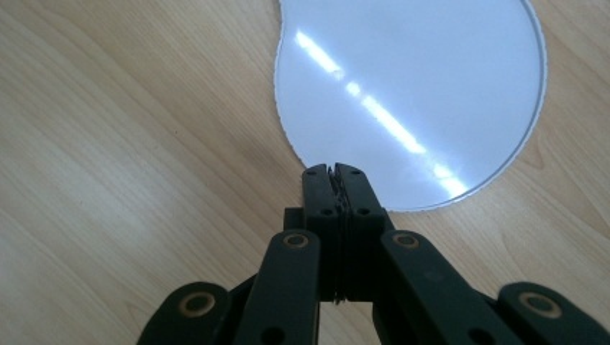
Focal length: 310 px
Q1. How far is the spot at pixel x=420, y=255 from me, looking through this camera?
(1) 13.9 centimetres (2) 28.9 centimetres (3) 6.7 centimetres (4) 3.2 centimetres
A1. 3

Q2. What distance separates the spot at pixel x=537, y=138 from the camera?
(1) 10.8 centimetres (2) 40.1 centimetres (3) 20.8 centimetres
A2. 3

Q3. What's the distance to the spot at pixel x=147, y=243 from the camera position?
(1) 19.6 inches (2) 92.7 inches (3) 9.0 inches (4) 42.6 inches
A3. 3

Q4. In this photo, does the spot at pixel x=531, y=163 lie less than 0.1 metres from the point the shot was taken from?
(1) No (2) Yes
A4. 1

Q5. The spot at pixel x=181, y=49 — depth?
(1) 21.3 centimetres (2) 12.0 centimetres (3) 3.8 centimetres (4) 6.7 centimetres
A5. 1

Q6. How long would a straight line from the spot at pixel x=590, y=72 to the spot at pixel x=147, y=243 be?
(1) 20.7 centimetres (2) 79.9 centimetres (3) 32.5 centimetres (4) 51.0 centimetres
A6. 3

